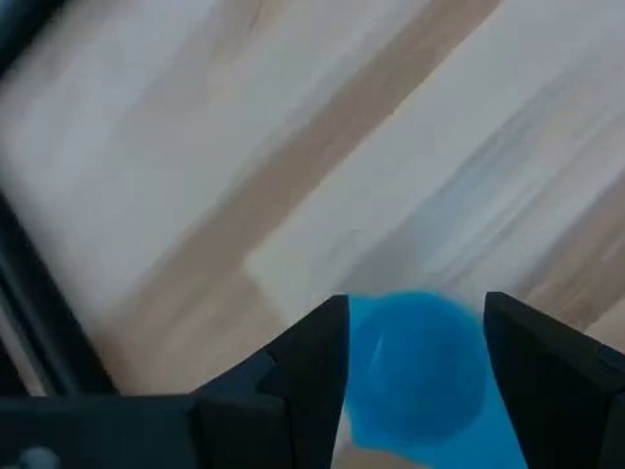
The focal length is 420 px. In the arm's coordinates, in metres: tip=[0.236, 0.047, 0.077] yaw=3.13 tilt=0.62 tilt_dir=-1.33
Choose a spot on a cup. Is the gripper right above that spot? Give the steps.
Cup: pixel (410, 358)
Going straight down, the gripper lands at: (437, 328)
Error right in the image ~ -0.015 m
Error up in the image ~ -0.016 m
Image right, in the arm's axes = (cos(yaw), sin(yaw)) = (cos(3.13), sin(3.13)) = (-1.000, 0.012)
Image up, in the arm's axes = (-sin(yaw), cos(yaw)) = (-0.012, -1.000)
Move = error right * image right + error up * image up = -0.015 * (-1.000, 0.012) + (-0.016) * (-0.012, -1.000) = (0.015, 0.016) m
Target = tip + move = (0.236, 0.047) + (0.015, 0.016) = (0.251, 0.063) m
Length of the move = sqrt(0.015**2 + 0.016**2) = 0.022 m
Lined up (within 0.02 m)? 0.022 >= 0.02, so no
